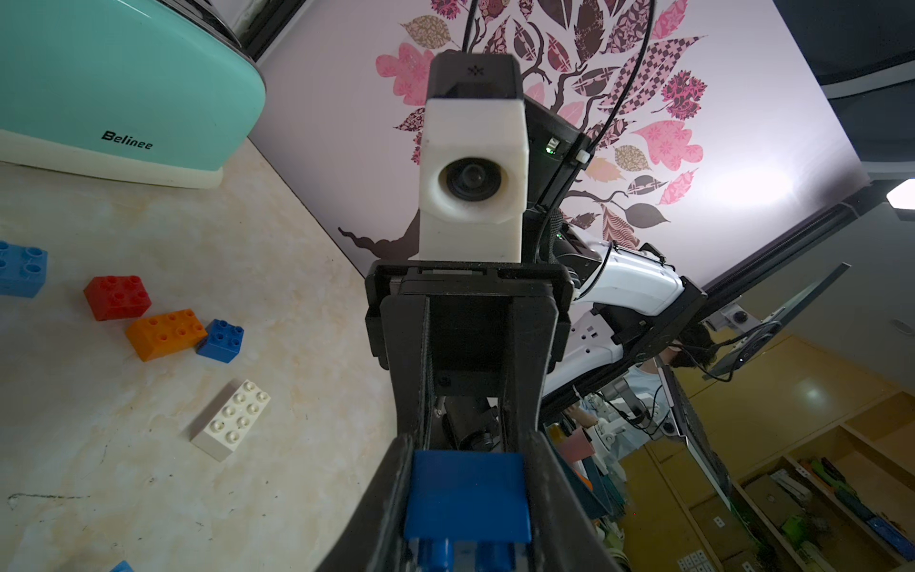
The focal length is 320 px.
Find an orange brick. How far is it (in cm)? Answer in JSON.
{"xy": [163, 334], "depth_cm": 29.1}
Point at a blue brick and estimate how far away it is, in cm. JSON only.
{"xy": [220, 346], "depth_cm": 32.8}
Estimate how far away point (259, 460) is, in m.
0.31
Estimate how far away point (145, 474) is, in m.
0.24
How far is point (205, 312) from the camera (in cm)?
35.8
